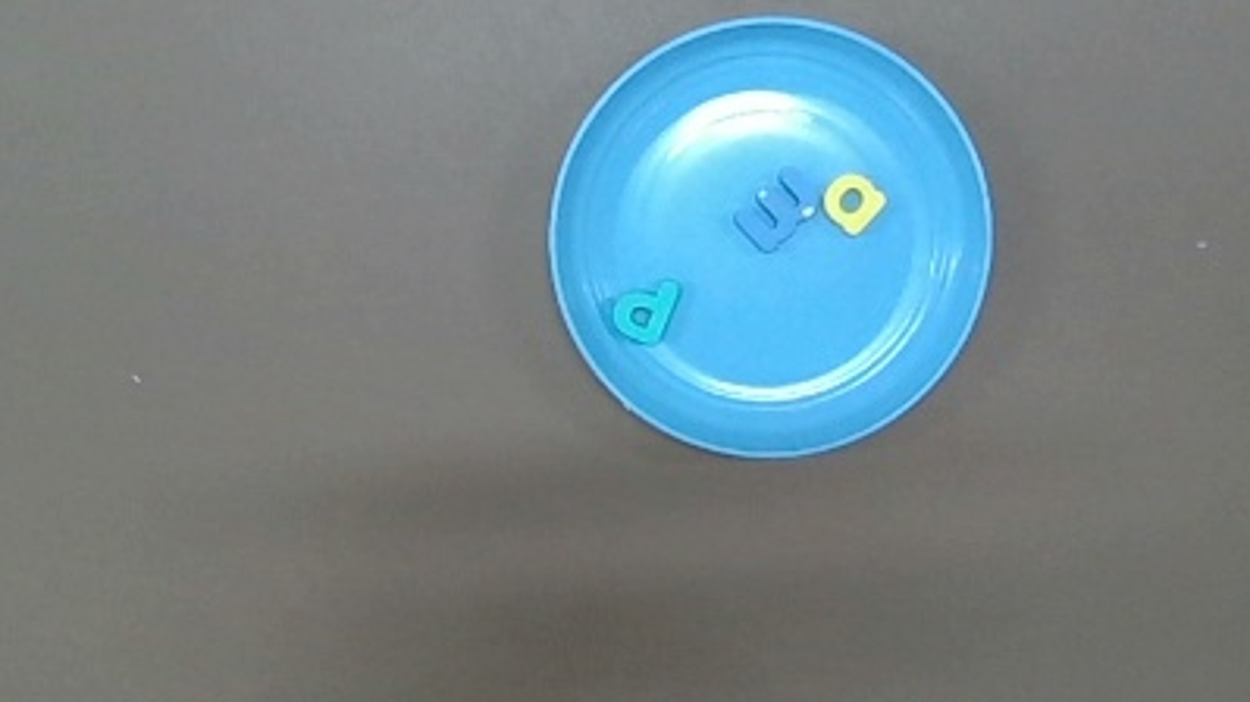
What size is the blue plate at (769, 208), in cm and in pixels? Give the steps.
Physical size ~ 19.6 cm
Edge pixels: (552, 236), (991, 236)
Apparent size = 991 - 552 = 439 px
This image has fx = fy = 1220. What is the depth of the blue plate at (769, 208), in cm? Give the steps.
Distance = focal length * physical size / apparent size = 1220 * 19.6 / 439 = 54.5 cm
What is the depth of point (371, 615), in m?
0.59
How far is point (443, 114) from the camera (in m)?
0.56
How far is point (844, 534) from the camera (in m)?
0.58
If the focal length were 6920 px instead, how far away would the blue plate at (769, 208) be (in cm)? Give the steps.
Distance = focal length * physical size / apparent size = 6920 * 19.6 / 439 = 309.0 cm
